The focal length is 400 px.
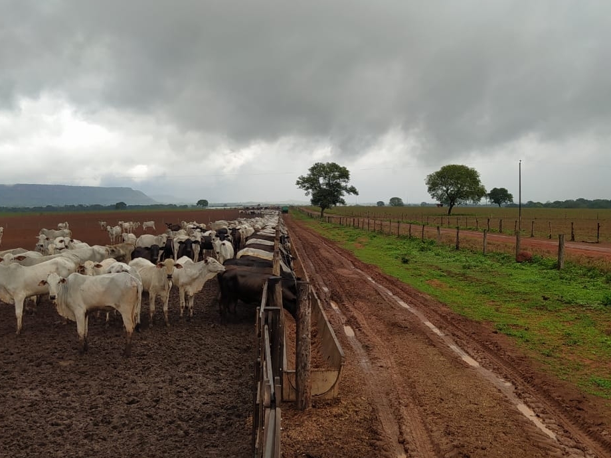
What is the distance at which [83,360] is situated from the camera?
7.97 meters

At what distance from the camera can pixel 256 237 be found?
71.9 ft

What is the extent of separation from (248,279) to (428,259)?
40.0ft

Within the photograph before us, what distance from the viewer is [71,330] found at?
9.72 meters

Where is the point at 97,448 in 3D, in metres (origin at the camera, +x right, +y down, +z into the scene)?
(-2.63, 2.78, 5.18)

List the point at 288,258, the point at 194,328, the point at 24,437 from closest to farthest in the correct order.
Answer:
the point at 24,437 → the point at 194,328 → the point at 288,258

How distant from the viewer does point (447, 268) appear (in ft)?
57.9

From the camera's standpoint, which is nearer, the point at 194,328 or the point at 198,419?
the point at 198,419

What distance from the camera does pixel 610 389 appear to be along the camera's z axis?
668 centimetres

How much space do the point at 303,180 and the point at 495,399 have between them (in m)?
63.3

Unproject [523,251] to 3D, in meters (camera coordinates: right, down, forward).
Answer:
(11.29, 1.15, 21.13)

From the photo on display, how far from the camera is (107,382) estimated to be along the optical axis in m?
7.03

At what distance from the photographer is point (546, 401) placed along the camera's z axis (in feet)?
20.8

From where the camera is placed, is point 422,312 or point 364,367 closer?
point 364,367

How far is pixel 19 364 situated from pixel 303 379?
5.65 m

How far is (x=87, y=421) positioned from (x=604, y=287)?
14.8 metres

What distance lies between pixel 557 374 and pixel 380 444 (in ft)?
13.4

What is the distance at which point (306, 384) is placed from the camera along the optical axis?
6.15m

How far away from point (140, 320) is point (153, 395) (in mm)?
4170

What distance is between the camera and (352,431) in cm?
558

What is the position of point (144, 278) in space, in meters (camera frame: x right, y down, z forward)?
(-4.33, 1.33, 10.86)

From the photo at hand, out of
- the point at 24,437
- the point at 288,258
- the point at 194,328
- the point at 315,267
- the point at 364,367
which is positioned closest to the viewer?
the point at 24,437
